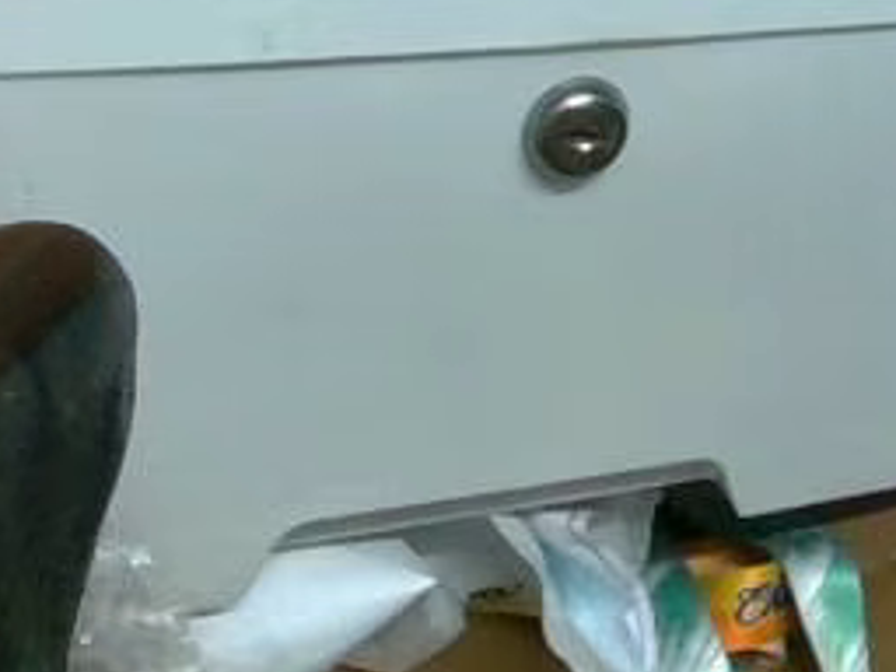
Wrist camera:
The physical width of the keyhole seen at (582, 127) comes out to 2.3 cm.
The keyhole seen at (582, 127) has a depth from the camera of 28.9 cm.
